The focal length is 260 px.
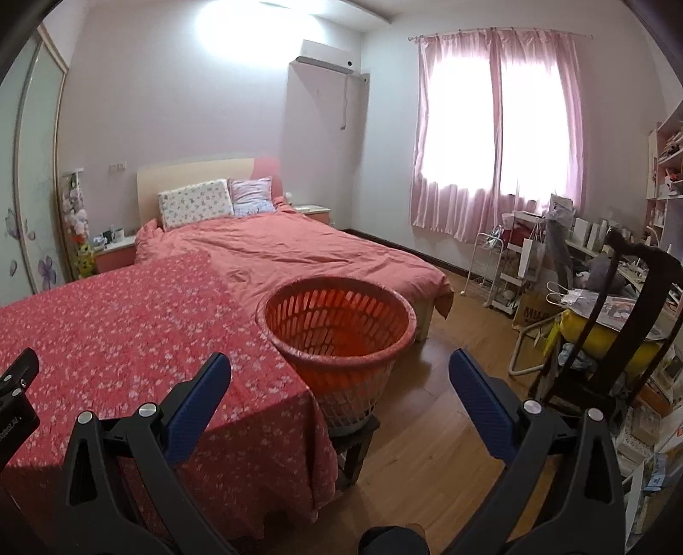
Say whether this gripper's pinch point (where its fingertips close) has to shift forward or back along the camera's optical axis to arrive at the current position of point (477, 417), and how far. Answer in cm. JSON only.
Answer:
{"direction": "back", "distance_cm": 5.1}

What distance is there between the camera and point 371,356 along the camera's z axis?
0.328 metres

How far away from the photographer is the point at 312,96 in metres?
2.447

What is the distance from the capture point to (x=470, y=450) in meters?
0.784

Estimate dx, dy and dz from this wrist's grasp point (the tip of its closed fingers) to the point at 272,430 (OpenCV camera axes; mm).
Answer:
(-76, 127, 112)

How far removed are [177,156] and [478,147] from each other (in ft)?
8.812

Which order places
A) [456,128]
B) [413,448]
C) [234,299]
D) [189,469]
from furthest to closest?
[456,128], [413,448], [234,299], [189,469]

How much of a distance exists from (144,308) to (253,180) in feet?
7.347

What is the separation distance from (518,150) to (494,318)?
137.7 centimetres

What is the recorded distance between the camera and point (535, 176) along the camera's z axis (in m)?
1.563

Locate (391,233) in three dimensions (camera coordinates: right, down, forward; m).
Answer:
(0.569, -0.523, 3.015)

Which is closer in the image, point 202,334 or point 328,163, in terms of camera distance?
point 202,334

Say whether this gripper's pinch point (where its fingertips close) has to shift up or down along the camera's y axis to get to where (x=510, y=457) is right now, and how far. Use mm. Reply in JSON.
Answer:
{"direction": "down", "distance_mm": 17}

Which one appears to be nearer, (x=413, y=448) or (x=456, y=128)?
(x=413, y=448)

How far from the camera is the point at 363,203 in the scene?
3230 millimetres

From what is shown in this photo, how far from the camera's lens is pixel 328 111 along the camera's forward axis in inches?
104.17

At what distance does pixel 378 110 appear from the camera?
2.683 metres

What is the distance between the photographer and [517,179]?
1.695 m

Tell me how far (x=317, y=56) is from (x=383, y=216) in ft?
6.874

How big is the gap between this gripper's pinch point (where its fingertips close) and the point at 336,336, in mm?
471

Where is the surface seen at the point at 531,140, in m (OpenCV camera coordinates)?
(1.511, -1.107, 1.485)

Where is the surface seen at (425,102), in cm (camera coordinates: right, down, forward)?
(84.5, -179.2, 215.5)

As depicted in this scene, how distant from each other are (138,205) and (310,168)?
1895mm

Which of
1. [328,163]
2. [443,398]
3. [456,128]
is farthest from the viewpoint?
[328,163]

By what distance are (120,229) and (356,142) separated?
283.4 centimetres

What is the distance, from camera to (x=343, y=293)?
0.555 m

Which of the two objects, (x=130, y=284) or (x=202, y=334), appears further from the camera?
(x=130, y=284)
